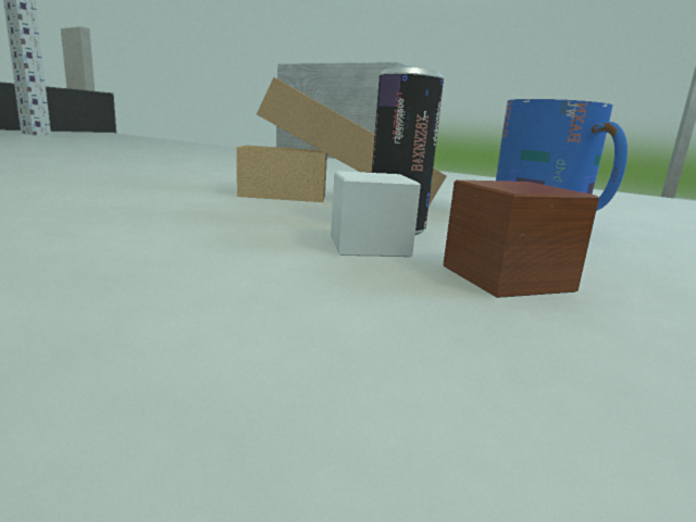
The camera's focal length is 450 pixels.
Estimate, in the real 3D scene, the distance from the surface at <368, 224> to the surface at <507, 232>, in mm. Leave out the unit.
101
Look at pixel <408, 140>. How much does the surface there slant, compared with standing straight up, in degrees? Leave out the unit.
0
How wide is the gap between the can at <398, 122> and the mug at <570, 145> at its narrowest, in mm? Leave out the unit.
107
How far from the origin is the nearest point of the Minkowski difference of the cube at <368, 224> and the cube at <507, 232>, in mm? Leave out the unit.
26
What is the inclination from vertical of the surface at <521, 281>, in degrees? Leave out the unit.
0
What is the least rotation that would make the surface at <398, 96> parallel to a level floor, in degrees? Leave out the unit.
90
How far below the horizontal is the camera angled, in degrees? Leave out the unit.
17
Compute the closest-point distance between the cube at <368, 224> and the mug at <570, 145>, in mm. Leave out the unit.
158
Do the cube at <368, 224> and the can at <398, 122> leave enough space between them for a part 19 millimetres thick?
No
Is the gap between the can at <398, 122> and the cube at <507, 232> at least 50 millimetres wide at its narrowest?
Yes
